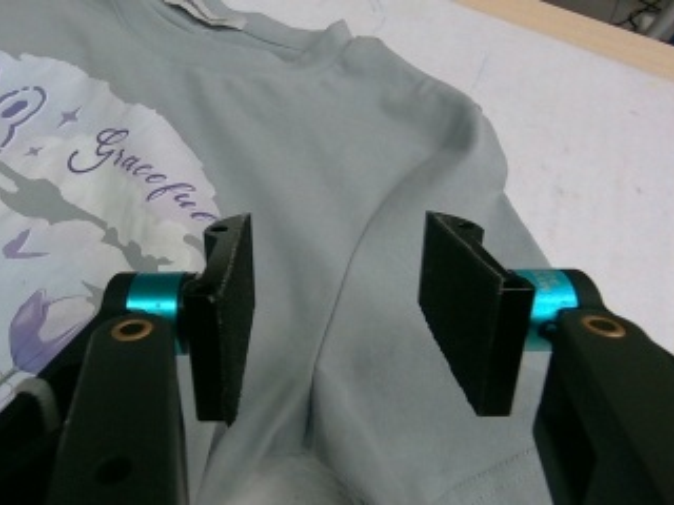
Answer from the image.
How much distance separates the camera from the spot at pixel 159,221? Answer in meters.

0.199 m

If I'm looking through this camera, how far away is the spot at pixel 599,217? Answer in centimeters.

24.2 cm

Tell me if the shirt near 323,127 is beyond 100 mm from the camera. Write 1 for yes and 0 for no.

1

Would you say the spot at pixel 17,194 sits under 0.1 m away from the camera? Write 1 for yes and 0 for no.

0

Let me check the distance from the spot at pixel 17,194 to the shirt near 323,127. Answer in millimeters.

152 mm

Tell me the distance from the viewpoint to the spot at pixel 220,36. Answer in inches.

10.8 in

